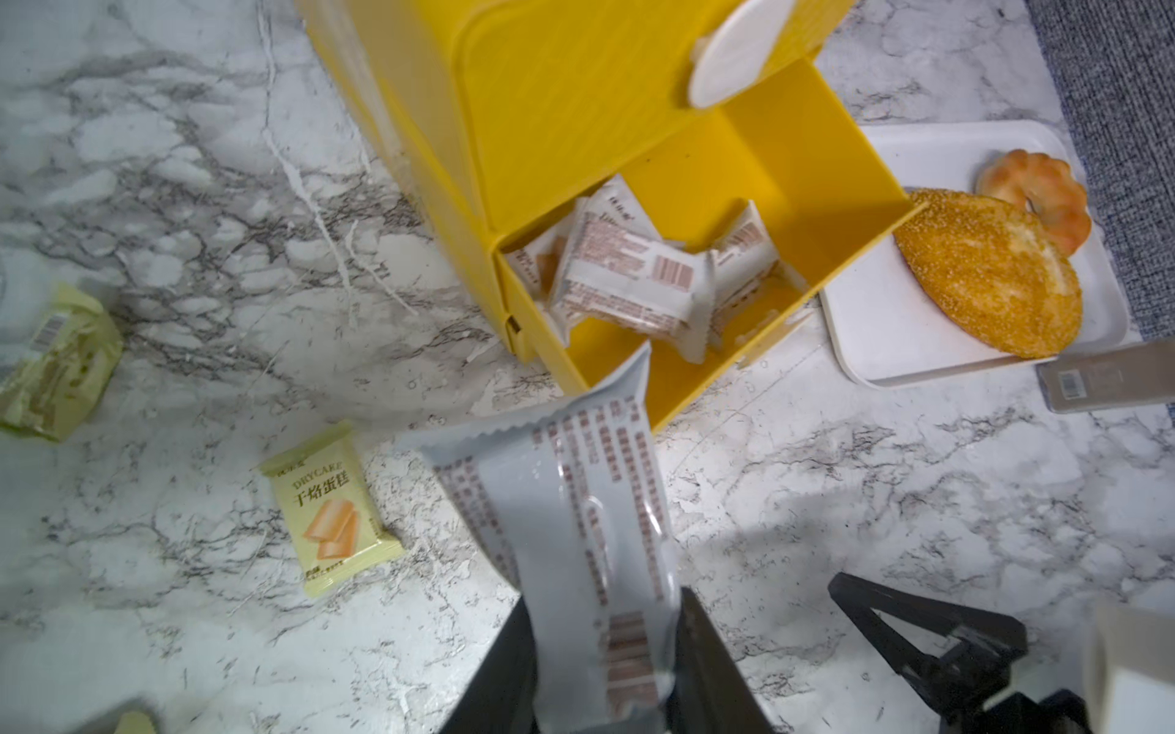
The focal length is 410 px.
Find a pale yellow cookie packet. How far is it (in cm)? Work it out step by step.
Pixel: (340, 539)
Opposite edges: (301, 444), (356, 573)
Apparent size = √((356 − 301)² + (573 − 444)²) = 140 px
Actual size ≈ 7.7 cm
Distance = focal length × actual size / apparent size = 410 × 7.7 / 140 = 22.6 cm
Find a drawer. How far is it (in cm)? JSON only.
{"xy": [777, 148], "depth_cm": 24.1}
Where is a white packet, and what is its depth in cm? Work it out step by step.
Pixel: (744, 253)
Opposite edges: (712, 259), (757, 291)
Apparent size = √((757 − 712)² + (291 − 259)²) = 55 px
Actual size ≈ 3.1 cm
Distance = focal length × actual size / apparent size = 410 × 3.1 / 55 = 23.1 cm
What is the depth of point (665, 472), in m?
0.289
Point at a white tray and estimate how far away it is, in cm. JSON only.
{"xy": [899, 345], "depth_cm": 34.0}
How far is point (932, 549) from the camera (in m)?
0.313
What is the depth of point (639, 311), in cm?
19.4
